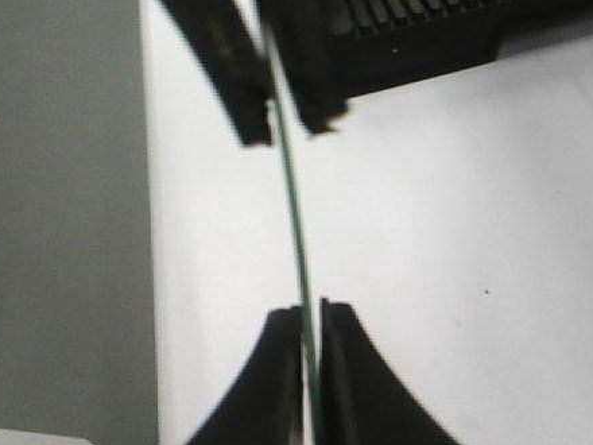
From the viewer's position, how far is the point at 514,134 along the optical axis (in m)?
0.328

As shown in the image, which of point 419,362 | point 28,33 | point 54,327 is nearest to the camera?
point 419,362

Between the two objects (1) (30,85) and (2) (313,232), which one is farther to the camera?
(1) (30,85)

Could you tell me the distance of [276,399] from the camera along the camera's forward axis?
0.084 meters

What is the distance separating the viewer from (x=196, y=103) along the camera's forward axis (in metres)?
0.379

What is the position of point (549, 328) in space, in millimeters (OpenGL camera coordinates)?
(101, -42, -270)

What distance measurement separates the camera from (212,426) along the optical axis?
80 millimetres

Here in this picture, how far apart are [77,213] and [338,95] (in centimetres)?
132.6

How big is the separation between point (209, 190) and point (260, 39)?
23.4cm

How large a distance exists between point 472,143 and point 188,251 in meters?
0.150

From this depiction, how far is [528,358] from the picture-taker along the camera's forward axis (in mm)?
264

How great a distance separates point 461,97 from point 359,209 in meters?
0.088

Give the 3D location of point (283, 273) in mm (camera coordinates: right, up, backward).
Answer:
(-6, -23, -305)

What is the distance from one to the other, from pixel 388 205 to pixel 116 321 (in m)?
0.971

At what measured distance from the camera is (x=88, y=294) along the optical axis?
48.78 inches

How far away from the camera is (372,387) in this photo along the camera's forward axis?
3.40 inches

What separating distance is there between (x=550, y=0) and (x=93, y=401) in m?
0.997

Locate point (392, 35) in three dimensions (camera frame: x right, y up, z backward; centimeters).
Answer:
(5.0, 9.7, -33.8)

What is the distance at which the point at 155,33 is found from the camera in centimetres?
42.4

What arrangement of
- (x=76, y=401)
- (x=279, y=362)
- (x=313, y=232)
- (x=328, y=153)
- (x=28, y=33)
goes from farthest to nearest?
(x=28, y=33), (x=76, y=401), (x=328, y=153), (x=313, y=232), (x=279, y=362)

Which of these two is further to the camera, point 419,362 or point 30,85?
point 30,85

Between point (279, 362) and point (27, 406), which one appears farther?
point (27, 406)

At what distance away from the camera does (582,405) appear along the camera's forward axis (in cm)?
25.1
